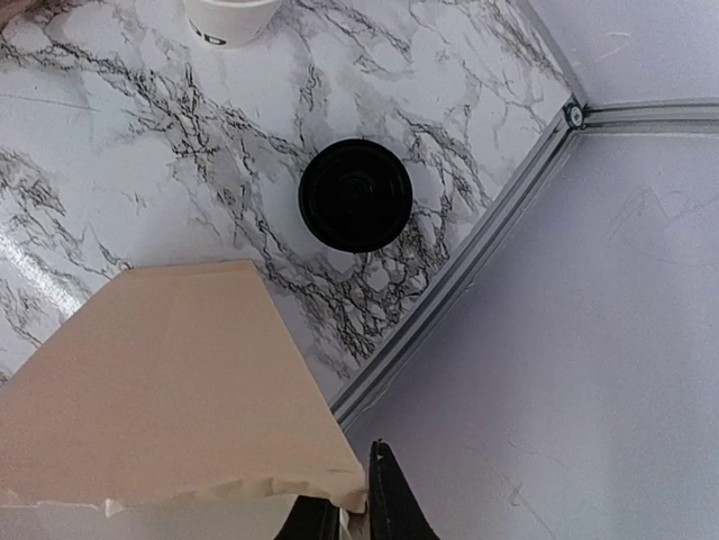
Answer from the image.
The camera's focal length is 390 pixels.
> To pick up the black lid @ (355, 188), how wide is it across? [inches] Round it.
4in
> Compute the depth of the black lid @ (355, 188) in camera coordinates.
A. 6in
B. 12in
B
